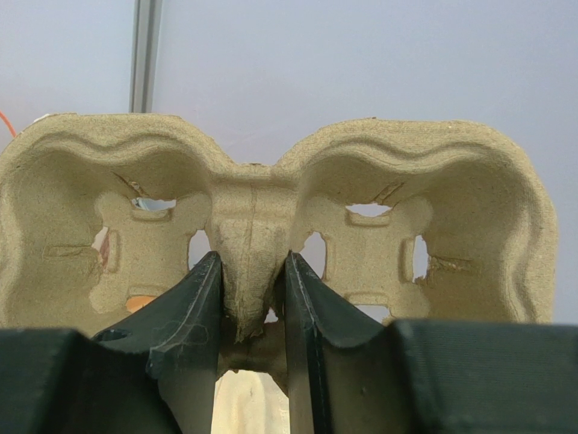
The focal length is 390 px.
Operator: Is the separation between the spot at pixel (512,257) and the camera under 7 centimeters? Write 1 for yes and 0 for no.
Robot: 0
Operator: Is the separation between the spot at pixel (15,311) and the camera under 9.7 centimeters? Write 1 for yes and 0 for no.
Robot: 0
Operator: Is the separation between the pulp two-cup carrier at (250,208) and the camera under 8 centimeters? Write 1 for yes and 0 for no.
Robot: 0
